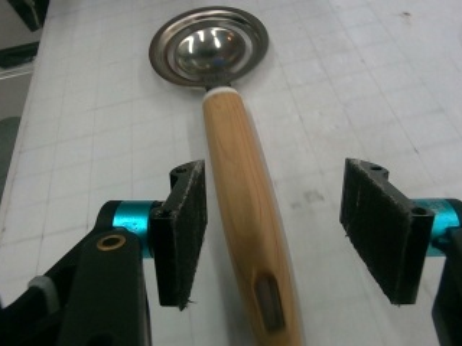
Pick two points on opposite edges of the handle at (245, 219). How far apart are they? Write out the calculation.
Real span ≈ 2.4 cm
Edges: (222, 225), (277, 212)
Span in pixels = sqrt((277 - 222)^2 + (225 - 212)^2) = 57 px
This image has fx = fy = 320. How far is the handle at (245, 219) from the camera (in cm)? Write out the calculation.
Distance = focal length * real span / span in pixels = 320 * 2.4 / 57 = 13.5 cm
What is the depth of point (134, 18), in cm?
24.2
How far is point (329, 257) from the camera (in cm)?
13.3
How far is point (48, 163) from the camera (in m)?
0.181
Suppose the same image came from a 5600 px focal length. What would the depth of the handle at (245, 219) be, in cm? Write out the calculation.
Distance = focal length * real span / span in pixels = 5600 * 2.4 / 57 = 235.8 cm
